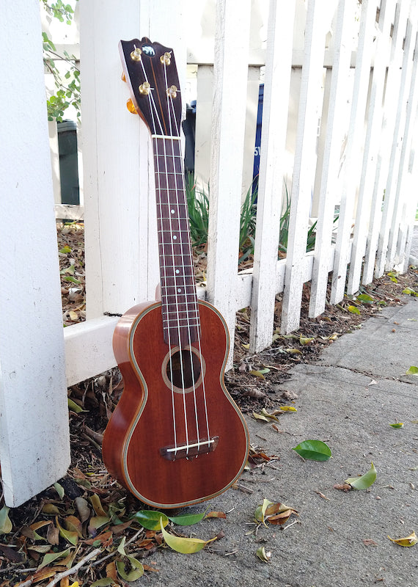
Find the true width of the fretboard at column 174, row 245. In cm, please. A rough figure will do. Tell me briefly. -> About 4 cm.
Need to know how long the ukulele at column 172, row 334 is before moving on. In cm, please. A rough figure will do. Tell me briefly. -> Around 58 cm long.
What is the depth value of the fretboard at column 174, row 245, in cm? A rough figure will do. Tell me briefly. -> 101 cm from the camera.
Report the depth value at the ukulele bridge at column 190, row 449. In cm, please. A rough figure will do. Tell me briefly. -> 96 cm.
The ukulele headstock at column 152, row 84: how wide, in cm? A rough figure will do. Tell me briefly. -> About 7 cm across.
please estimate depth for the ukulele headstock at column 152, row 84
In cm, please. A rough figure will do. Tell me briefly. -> Roughly 103 cm from the viewpoint.
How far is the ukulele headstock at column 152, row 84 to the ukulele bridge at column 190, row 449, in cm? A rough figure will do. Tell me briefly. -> About 48 cm.
